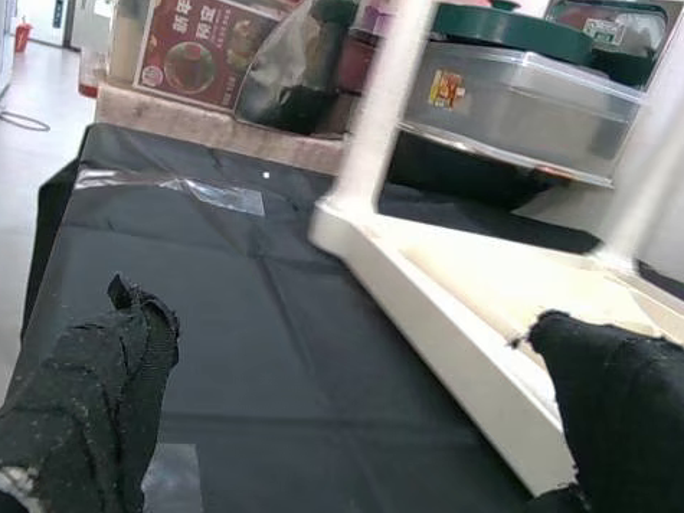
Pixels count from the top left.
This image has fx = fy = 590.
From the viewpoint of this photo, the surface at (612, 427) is 82 millimeters away.
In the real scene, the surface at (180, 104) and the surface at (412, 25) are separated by 646 millimeters, point to point.
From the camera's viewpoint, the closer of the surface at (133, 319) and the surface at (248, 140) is the surface at (133, 319).
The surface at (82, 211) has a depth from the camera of 441 millimeters.
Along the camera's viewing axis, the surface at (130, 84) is 1034 millimeters out.
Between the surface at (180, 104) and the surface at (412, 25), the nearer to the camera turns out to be the surface at (412, 25).
